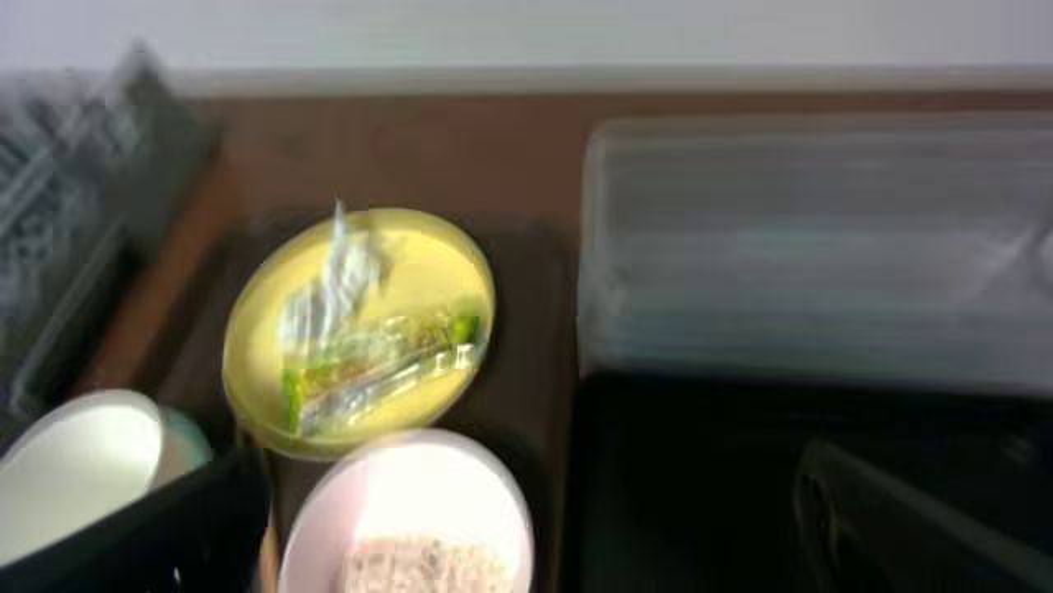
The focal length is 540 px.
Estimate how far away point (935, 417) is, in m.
0.307
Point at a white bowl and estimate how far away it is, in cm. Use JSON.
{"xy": [422, 485], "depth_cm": 29.3}
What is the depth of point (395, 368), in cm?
35.3
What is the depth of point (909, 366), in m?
0.332
